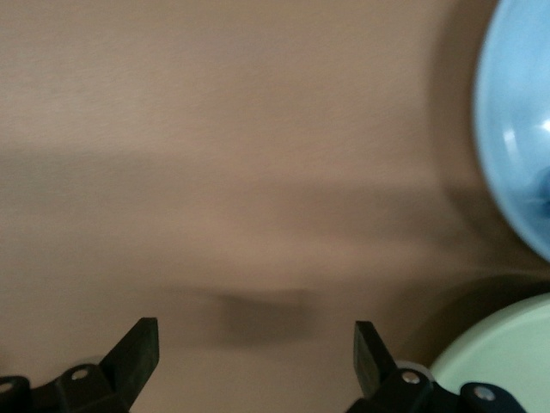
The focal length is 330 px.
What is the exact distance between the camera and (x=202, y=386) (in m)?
0.197

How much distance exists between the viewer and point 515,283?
193mm

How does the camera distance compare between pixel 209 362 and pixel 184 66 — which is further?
pixel 209 362

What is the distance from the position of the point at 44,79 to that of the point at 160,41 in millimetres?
62

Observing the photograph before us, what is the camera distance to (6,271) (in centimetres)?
18.3

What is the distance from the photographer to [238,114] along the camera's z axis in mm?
173

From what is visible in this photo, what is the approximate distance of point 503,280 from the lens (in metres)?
0.193

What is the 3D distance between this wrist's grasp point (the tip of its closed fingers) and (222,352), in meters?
0.043

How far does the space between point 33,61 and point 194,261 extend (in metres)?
0.130

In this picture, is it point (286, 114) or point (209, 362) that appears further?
point (209, 362)

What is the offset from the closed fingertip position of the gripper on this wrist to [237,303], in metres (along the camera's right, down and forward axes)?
(-0.012, -0.009, 0.026)

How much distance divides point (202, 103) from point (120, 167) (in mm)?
55

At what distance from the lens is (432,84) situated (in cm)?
17.3

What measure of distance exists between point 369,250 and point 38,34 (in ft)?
0.670

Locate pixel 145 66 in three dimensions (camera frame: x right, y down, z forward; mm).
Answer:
(-67, -73, 168)

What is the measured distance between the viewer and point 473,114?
177 mm

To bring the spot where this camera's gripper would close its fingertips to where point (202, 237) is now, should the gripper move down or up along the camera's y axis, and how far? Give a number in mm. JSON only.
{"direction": "up", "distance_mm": 47}

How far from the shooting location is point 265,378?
0.198 metres

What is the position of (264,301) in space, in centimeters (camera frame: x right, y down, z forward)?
(-0.8, 5.2, 19.0)

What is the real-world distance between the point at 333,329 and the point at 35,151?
0.190m

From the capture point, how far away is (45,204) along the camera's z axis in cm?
17.8

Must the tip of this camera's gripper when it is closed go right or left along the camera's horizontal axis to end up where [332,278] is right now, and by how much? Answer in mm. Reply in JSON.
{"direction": "right", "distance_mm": 41}

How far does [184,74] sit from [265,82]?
4.2cm

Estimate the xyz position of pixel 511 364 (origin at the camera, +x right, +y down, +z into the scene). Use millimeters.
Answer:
(140, 92, 198)

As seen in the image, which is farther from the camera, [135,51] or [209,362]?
[209,362]
